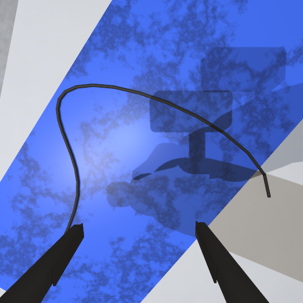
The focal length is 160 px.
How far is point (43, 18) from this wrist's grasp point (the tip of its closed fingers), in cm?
22.3

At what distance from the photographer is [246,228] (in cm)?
19.5

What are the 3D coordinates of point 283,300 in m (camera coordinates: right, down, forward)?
(0.179, 0.202, 0.211)

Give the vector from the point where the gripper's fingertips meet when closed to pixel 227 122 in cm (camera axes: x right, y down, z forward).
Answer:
(9.4, -8.9, 6.1)

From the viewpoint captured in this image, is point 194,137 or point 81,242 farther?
point 81,242

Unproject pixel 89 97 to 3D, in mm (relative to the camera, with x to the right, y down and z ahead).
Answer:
(-68, -60, 171)

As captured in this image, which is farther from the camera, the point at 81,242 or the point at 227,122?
the point at 81,242

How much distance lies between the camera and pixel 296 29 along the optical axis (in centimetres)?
15.9

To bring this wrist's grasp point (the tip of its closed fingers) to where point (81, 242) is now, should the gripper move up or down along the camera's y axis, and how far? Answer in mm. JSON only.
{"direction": "down", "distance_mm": 60}

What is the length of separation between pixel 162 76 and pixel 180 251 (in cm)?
21.2

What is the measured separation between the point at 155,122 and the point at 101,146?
68 mm

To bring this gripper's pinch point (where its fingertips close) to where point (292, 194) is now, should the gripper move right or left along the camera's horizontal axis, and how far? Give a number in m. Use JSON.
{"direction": "right", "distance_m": 0.178}

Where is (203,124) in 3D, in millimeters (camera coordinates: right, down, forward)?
(59, -31, 174)

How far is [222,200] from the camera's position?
189 millimetres

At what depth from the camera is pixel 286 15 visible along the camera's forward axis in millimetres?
157

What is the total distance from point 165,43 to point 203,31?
41mm

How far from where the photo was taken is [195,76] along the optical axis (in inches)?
6.56

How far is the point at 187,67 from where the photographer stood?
6.50 inches

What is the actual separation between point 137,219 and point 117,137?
10.3 centimetres

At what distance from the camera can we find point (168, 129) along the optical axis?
6.92 inches

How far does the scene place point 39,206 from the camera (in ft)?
0.627

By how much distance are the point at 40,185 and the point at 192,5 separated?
25.9cm

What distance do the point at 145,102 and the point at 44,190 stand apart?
0.160 metres

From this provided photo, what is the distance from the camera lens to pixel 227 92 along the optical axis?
169 mm
